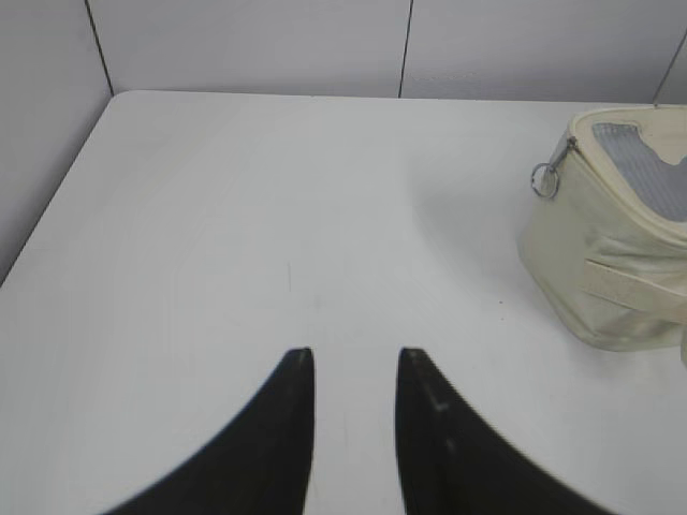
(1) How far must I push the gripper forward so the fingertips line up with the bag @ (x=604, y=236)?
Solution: Around 256 millimeters forward.
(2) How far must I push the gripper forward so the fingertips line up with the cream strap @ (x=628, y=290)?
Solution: Around 249 millimeters forward.
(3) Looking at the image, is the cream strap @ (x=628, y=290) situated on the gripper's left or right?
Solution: From what I can see, right.
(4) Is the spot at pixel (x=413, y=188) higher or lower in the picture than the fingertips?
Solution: In the picture, the spot at pixel (x=413, y=188) appears higher than the fingertips.
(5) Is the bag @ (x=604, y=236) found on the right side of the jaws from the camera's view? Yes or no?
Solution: yes
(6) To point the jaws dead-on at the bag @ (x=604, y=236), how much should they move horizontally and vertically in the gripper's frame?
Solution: The gripper should go 180 millimeters right and 56 millimeters down.
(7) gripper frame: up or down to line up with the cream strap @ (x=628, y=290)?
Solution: The gripper should go down.
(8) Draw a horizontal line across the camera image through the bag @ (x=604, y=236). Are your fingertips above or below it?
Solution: In the camera image, the fingertips are below the bag @ (x=604, y=236).
